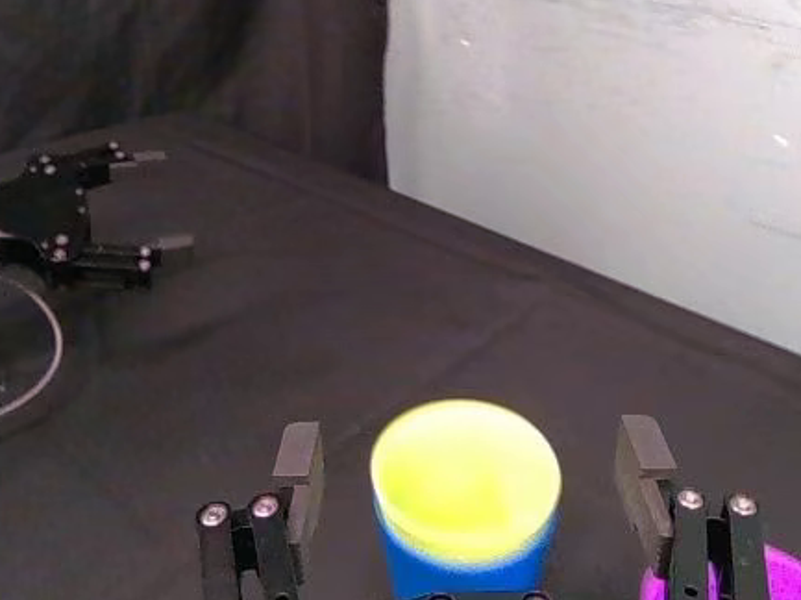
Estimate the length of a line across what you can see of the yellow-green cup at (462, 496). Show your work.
True size ≈ 6.2 cm
Opposite edges: (373, 501), (562, 491)
Apparent size = √((562 - 373)² + (501 - 491)²) = 189 px
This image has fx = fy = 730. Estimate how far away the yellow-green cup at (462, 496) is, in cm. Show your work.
Depth = focal length · true size / apparent size = 730 · 6.2 / 189 = 23.9 cm
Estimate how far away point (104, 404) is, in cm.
41.7
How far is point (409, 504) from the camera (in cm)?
24.3
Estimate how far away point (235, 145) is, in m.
0.797
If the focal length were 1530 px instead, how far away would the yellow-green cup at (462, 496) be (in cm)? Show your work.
Depth = focal length · true size / apparent size = 1530 · 6.2 / 189 = 50.2 cm
